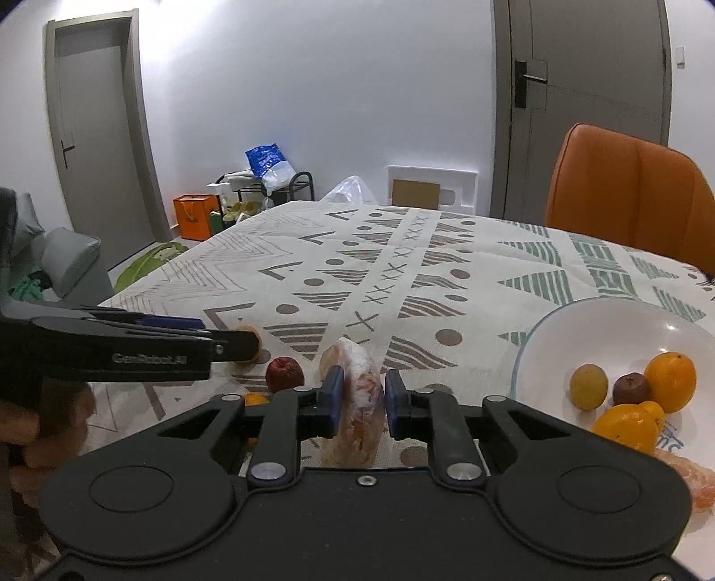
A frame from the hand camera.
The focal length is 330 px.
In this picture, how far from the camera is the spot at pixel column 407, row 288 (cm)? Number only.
28
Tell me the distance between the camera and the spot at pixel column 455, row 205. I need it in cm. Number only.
158
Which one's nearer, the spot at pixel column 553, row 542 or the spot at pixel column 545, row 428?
spot at pixel column 553, row 542
